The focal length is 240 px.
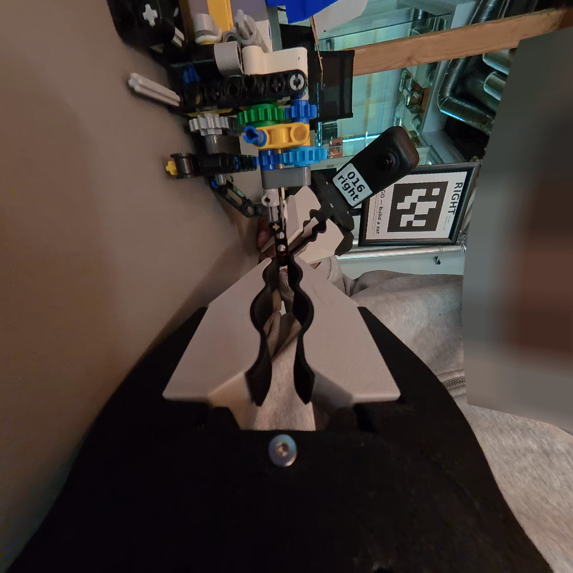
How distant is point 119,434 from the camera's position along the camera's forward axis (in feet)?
0.184

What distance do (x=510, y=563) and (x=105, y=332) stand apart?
9.4cm

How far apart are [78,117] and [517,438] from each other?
0.322 m

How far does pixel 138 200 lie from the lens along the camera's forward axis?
7.9 cm

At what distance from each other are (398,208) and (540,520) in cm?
74.1

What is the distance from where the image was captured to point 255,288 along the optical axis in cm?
10.5

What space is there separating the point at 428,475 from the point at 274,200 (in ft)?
0.383

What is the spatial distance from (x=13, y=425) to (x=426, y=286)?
385 millimetres

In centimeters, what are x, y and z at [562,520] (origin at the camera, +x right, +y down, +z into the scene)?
(19.9, 16.9, 17.3)

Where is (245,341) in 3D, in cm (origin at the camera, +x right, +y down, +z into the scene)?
(-1.4, 1.8, 8.1)

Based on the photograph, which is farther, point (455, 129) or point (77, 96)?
point (455, 129)

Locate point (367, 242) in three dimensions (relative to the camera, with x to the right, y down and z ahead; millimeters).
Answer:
(280, -152, 828)

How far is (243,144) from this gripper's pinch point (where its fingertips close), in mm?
122

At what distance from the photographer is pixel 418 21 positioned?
3880mm

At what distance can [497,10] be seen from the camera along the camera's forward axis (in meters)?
2.651

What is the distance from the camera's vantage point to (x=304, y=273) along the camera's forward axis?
0.116 meters

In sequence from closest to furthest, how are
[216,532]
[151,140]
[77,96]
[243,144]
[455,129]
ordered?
[216,532] → [77,96] → [151,140] → [243,144] → [455,129]

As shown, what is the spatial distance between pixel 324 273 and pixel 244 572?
345mm

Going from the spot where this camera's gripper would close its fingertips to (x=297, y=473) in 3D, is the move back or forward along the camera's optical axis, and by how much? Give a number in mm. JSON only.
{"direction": "back", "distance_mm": 106}

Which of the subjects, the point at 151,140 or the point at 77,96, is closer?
the point at 77,96

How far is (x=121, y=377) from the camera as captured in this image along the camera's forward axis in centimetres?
7.0

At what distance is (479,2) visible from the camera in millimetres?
2750

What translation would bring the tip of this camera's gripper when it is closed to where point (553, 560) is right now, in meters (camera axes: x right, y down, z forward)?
(0.181, 0.200, 0.010)

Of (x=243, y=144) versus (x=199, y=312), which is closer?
(x=199, y=312)

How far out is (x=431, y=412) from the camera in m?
0.061

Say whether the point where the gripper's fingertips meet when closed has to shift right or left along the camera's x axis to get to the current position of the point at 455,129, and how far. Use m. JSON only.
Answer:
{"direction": "right", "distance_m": 2.480}

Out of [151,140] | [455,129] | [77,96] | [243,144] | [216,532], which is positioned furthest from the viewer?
[455,129]
